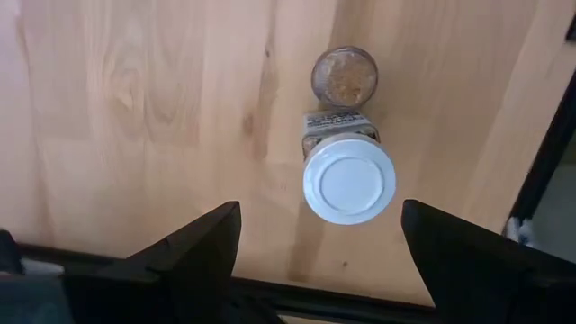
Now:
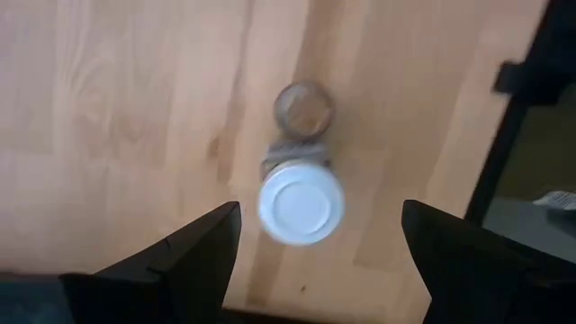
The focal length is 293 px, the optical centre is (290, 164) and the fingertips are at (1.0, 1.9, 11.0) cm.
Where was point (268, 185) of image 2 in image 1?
[312, 163]
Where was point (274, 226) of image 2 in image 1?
[321, 207]
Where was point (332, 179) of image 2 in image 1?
[383, 154]
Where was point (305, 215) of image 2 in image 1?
[353, 193]
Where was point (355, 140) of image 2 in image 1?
[401, 108]
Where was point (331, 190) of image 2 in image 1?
[383, 166]
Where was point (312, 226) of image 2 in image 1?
[362, 205]
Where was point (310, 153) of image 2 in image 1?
[353, 125]
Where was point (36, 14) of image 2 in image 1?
out of view
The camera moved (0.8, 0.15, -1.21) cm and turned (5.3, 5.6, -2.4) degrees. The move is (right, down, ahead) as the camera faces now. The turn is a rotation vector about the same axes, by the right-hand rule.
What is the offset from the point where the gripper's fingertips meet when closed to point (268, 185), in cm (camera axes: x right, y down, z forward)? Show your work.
Match in image 1: (312, 163)
Lens distortion: small
Corrected for the turn = (312, 163) rotated by (-5.3, -5.6, 2.4) degrees = (283, 190)
Disparity in x = 283 − 268 = 15 px
Pixels from centre = 283 − 290 = -7 px
Depth = (focal length × move right − pixels from centre × move ahead) / disparity = (293 × 0.8 − (-7) × (-1.21)) / 15 = (234.4 − 8.47) / 15 = 225.93 / 15 = 15.1 cm
Right of the camera = (x − centre x) × depth / focal length = (268 − 290) × 15.1 / 293 = -1.1 cm
Down from the camera = (y − centre y) × depth / focal length = (185 − 164) × 15.1 / 293 = 1.1 cm
Offset = (right, down, depth) − fingertips = (-1.1, 1.1, 15.1) − (1.0, 1.9, 11.0) = (-2.1, -0.8, 4.1) cm
Between the fingers? no
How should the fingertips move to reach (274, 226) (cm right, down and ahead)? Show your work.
Match in image 1: (321, 207)
Lens distortion: small
Corrected for the turn = (321, 207) rotated by (-5.3, -5.6, 2.4) degrees = (290, 236)
Disparity in x = 290 − 274 = 16 px
Pixels from centre = 290 − 290 = 0 px
Depth = (focal length × move right − pixels from centre × move ahead) / disparity = (293 × 0.8 − 0 × (-1.21)) / 16 = (234.4 − 0) / 16 = 234.4 / 16 = 14.7 cm
Right of the camera = (x − centre x) × depth / focal length = (274 − 290) × 14.7 / 293 = -0.8 cm
Down from the camera = (y − centre y) × depth / focal length = (226 − 164) × 14.7 / 293 = 3.1 cm
Offset = (right, down, depth) − fingertips = (-0.8, 3.1, 14.7) − (1.0, 1.9, 11.0) = (-1.8, 1.2, 3.7) cm
Between the fingers? no
